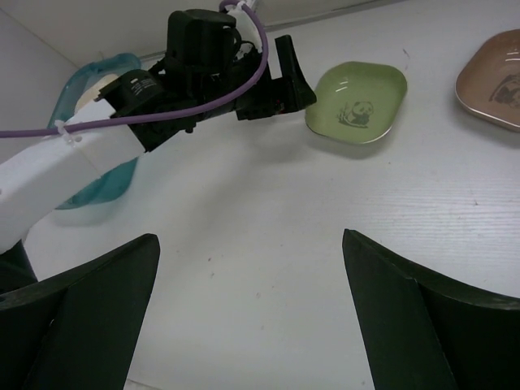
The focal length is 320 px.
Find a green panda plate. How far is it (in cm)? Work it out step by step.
Position in the image: (360, 95)
Edge pixels: (318, 84), (395, 117)
Size in pixels = √((395 − 318)² + (117 − 84)²) = 84 px
Physical size ≈ 13.7 cm
Distance = focal length × physical size / size in pixels = 320 × 13.7 / 84 = 52.2 cm
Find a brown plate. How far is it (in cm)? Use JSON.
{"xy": [488, 83], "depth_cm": 45.5}
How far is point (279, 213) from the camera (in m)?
0.514
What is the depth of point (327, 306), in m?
0.434
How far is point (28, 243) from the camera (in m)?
0.746
